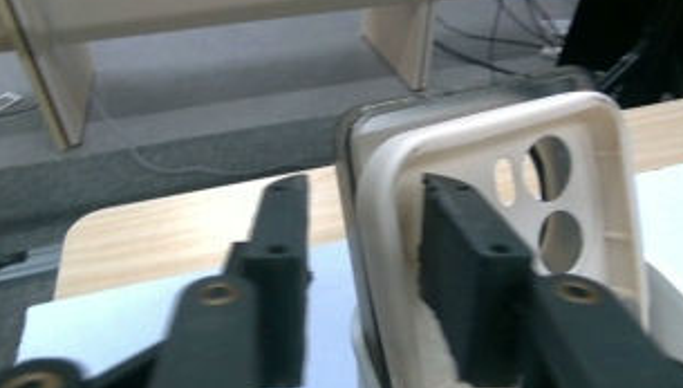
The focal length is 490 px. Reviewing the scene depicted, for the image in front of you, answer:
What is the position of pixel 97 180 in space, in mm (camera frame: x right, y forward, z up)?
(-713, 1393, 39)

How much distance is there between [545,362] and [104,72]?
2144mm

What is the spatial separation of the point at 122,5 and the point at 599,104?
1.454 m

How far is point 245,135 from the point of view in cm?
156.8

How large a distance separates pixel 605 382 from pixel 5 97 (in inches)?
85.41

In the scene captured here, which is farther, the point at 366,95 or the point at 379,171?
the point at 366,95

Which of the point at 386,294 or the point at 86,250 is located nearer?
the point at 386,294

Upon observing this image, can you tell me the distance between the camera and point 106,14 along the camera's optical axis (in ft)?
4.322

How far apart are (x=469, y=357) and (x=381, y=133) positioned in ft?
0.186

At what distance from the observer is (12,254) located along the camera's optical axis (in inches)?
45.25

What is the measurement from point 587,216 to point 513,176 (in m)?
0.029

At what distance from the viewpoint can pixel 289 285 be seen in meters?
0.079

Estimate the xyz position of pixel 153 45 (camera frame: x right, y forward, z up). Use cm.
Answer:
(-82.9, 209.4, 65.1)

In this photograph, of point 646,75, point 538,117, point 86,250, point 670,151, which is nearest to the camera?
point 538,117

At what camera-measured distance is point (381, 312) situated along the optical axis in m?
0.089

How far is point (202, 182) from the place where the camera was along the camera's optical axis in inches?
54.65

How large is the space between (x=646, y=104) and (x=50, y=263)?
1.621 m

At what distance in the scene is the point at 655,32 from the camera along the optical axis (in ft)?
4.157

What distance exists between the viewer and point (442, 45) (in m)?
2.007

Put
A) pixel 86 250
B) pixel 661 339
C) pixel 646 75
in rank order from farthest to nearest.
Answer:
pixel 646 75, pixel 86 250, pixel 661 339

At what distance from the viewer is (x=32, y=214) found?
129.3cm

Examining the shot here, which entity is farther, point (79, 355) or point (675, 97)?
point (675, 97)

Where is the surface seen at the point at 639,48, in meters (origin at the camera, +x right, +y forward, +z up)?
(0.798, 1.310, 0.391)
